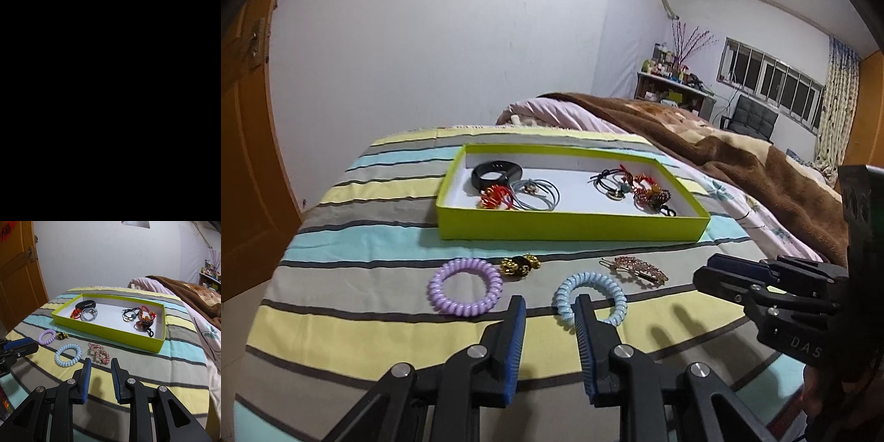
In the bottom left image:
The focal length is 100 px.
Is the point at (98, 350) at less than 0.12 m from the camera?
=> No
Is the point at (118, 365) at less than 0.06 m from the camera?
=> No
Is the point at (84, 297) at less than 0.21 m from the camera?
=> No
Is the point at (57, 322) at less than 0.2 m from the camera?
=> No
